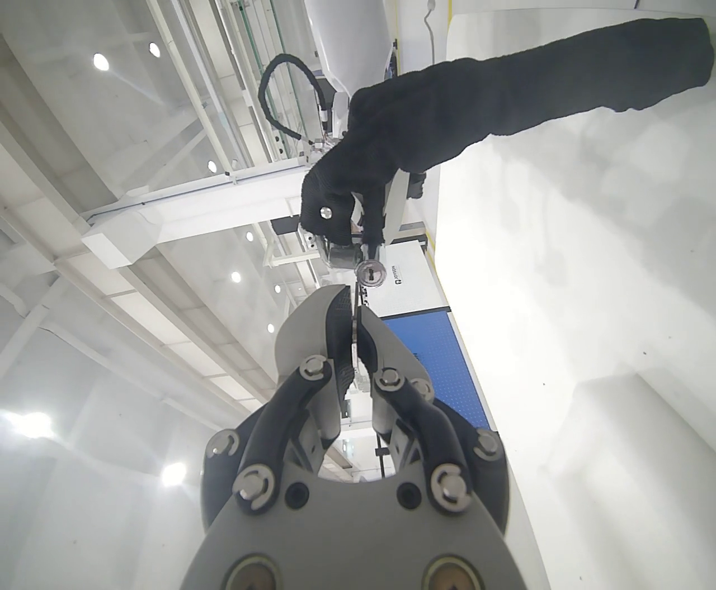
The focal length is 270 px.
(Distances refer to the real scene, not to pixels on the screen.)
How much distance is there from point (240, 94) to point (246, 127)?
0.518 meters

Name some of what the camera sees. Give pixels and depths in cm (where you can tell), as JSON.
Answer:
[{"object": "black cloth pouch", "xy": [503, 96], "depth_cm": 11.7}, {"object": "thin metal key", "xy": [357, 299]}, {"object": "lock", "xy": [358, 262], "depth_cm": 17.3}]

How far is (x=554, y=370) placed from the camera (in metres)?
0.318

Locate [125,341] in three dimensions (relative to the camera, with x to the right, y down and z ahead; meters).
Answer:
(-3.725, 0.562, 4.181)

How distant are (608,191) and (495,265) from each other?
0.236m

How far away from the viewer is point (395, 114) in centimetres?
12.9

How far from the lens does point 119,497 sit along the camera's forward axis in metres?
3.566

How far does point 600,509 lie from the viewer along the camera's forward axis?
0.232 metres

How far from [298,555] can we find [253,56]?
5773 mm

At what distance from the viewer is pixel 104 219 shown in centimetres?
352.5

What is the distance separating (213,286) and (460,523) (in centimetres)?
552.7

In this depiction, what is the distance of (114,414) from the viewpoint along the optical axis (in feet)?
12.546

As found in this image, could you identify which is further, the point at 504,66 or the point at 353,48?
the point at 353,48

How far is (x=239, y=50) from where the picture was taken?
12.355ft

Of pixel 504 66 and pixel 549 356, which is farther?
pixel 549 356

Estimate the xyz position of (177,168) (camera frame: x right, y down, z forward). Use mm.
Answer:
(-2810, -2207, 4110)

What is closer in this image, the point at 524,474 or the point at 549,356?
the point at 549,356

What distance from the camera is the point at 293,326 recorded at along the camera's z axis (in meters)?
0.109
